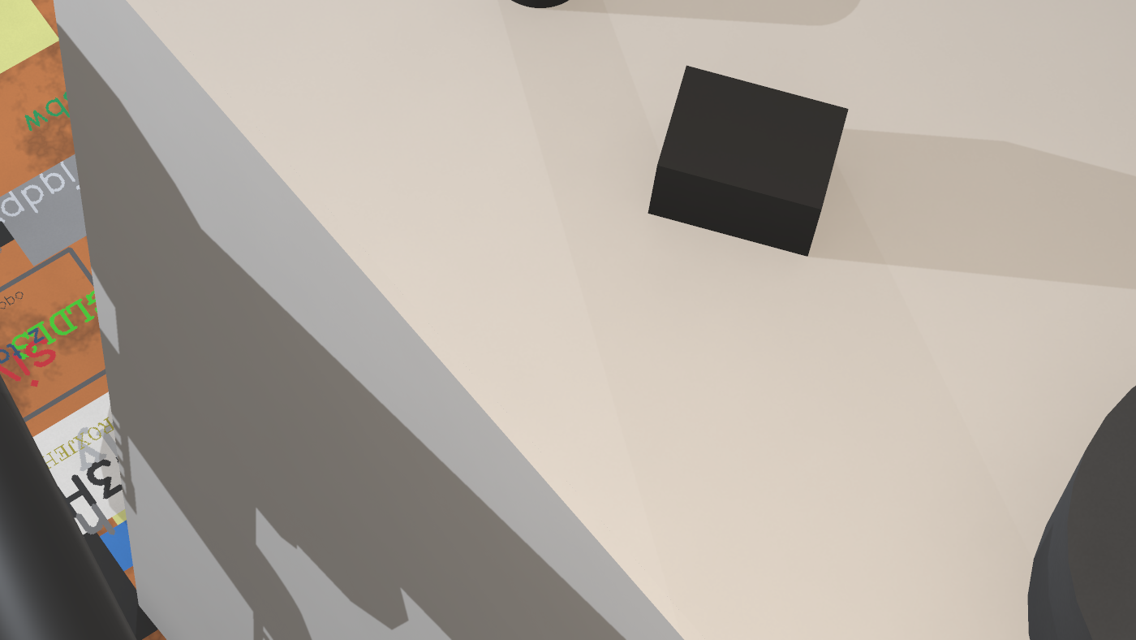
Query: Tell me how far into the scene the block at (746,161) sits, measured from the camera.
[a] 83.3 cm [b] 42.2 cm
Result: [a]
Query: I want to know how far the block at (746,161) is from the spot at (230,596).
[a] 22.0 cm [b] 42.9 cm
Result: [b]
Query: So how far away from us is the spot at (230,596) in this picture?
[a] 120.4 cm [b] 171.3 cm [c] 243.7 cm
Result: [a]
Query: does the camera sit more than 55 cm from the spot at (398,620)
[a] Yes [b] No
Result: [a]
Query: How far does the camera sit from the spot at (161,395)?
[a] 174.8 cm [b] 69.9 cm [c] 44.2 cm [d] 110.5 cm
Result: [d]
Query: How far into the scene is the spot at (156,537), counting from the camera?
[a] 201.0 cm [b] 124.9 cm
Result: [b]
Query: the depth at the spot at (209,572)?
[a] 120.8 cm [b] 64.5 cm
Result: [a]
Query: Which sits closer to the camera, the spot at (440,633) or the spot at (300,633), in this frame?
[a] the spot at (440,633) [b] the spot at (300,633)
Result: [a]
